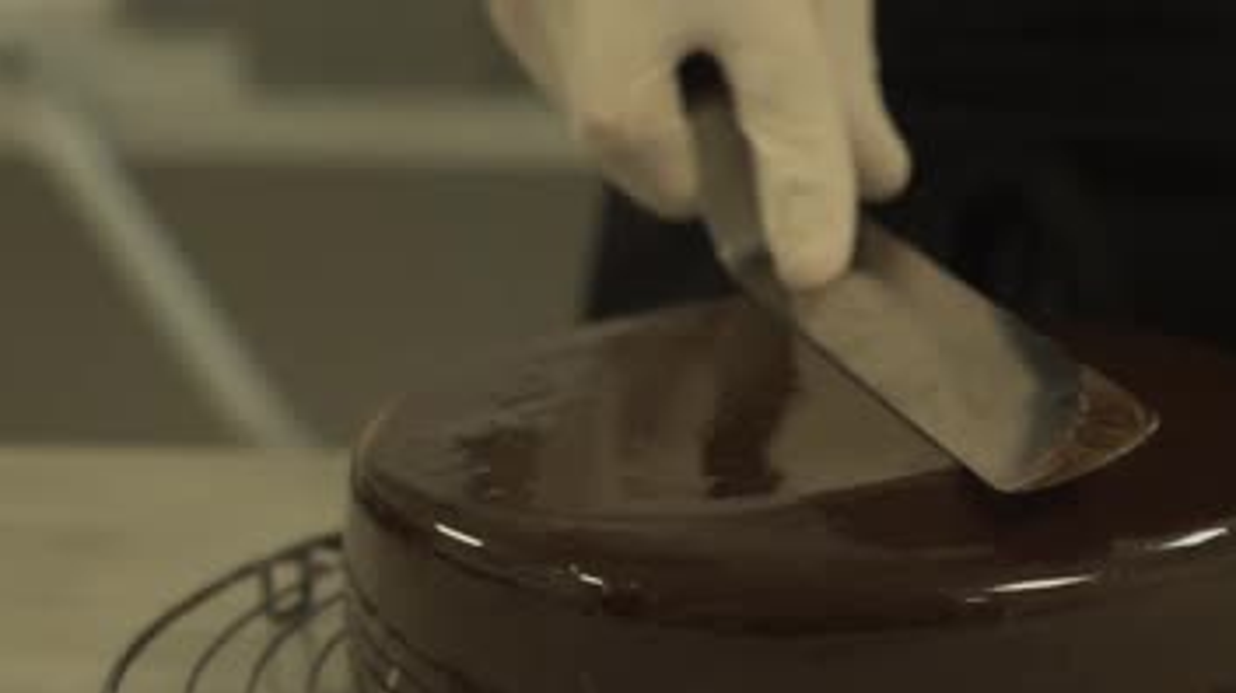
- Please determine whether the metal spatula is closer to the camera than the surface at <15, 621>.
= yes
- Please report the distance between the lens and the chocolate cake. (Unit: cm) Roughly is fine. Digits only.
= 86
- The surface at <568, 383> — depth? (Unit: cm) Roughly is fine. Digits only.
= 97
- Taking depth into account, what's the distance between the surface at <568, 383> and the chocolate cake at <838, 610>? (Unit: cm) Roughly is fine. Digits only.
= 14
